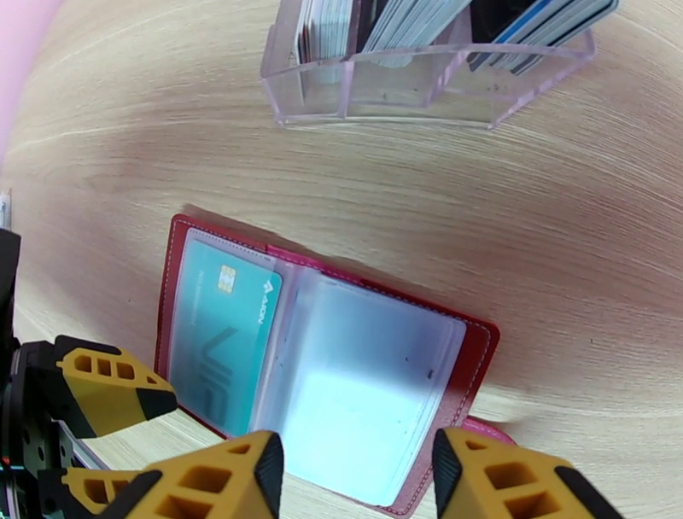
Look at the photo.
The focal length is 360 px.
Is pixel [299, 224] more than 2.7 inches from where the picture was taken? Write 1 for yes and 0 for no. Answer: 1
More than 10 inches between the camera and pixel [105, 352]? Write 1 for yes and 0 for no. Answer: 0
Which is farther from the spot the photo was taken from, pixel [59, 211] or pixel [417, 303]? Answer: pixel [59, 211]
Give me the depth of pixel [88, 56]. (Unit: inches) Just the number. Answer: 8.1
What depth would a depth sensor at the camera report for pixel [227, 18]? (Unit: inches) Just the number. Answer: 6.2
